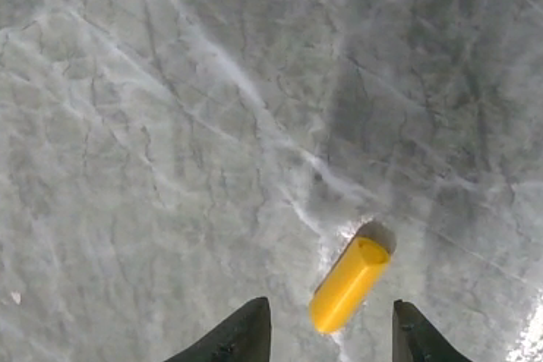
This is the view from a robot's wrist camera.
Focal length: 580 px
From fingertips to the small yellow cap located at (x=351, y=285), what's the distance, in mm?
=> 19 millimeters
